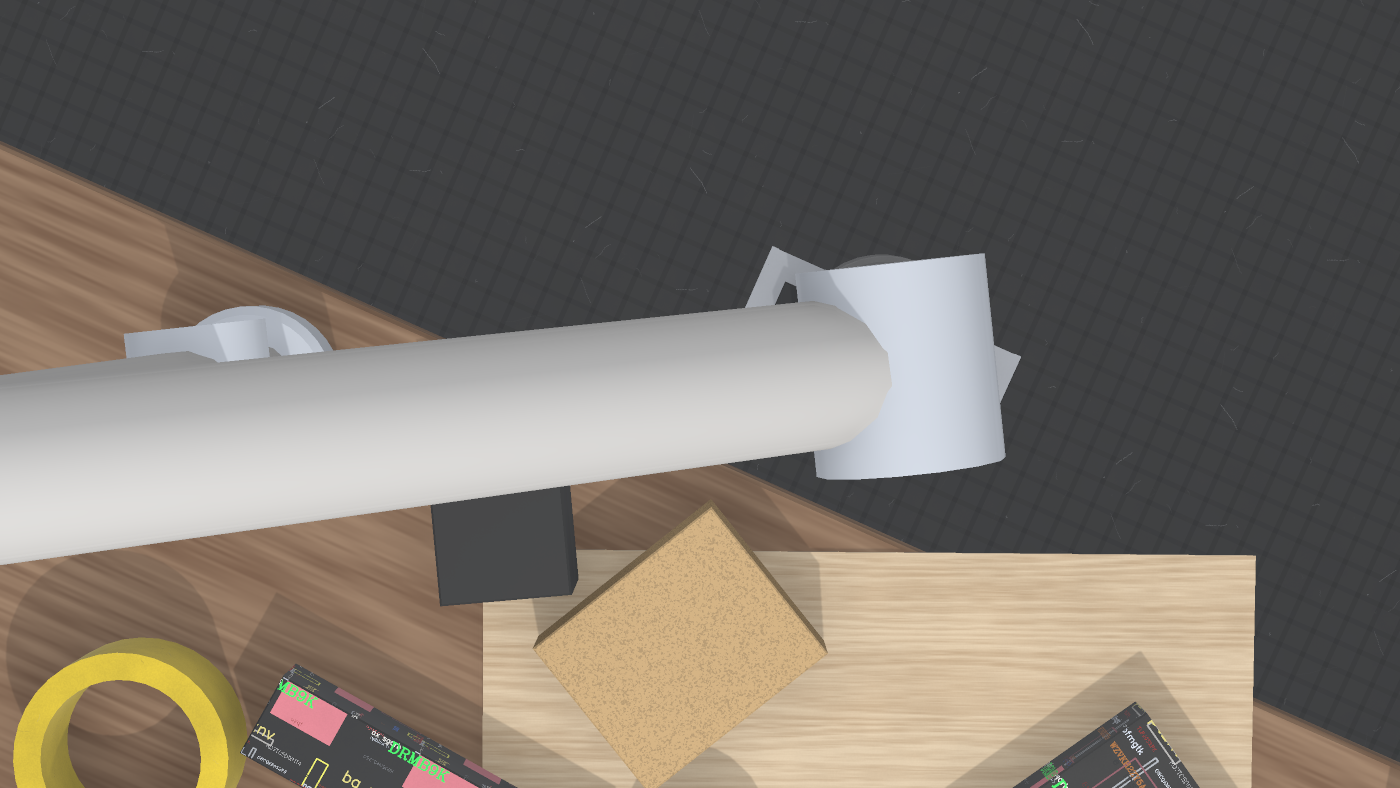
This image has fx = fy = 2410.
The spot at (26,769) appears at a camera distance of 114.1 cm.
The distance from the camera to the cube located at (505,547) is 112.0 cm.
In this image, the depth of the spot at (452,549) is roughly 112.0 cm.
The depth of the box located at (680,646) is 114.1 cm.
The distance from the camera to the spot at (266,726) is 114.8 cm.
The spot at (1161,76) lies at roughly 202.7 cm from the camera.
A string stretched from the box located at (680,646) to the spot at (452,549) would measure 11.8 cm.
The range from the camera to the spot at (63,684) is 113.9 cm.
